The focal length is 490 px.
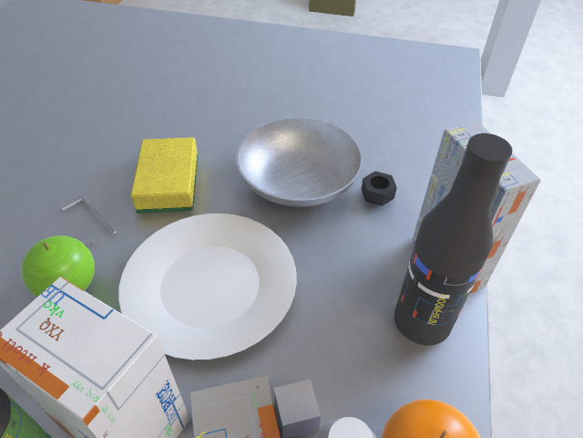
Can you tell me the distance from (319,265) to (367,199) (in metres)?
0.119

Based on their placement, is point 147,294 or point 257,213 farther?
point 257,213

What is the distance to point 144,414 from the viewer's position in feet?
1.187

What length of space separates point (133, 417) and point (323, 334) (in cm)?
21.3

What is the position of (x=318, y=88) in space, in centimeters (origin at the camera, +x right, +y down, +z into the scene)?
(4.4, -21.1, 80.1)

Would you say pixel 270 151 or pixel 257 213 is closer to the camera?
pixel 257 213

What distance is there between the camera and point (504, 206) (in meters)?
0.430

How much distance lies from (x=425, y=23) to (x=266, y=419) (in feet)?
8.240

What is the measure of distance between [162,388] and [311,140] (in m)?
0.411

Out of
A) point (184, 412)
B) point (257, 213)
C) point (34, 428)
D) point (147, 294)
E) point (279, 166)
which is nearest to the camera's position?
point (34, 428)

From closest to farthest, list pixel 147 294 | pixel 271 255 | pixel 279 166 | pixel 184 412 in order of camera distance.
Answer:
pixel 184 412 < pixel 147 294 < pixel 271 255 < pixel 279 166

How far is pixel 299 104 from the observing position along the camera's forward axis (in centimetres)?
77.2

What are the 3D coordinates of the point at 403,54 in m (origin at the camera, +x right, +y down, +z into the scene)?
(0.198, -0.292, 0.876)

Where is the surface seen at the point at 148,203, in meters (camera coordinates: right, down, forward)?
(-0.174, -0.018, 0.602)

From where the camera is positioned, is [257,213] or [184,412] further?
[257,213]

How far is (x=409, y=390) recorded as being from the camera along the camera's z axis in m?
0.465

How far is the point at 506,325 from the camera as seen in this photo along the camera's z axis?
4.439 feet

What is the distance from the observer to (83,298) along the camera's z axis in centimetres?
35.1

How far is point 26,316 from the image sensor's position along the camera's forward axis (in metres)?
0.341

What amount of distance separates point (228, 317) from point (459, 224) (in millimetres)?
255

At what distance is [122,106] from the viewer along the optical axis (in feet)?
2.514

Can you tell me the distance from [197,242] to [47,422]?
23.1cm

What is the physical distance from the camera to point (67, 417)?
13.07 inches
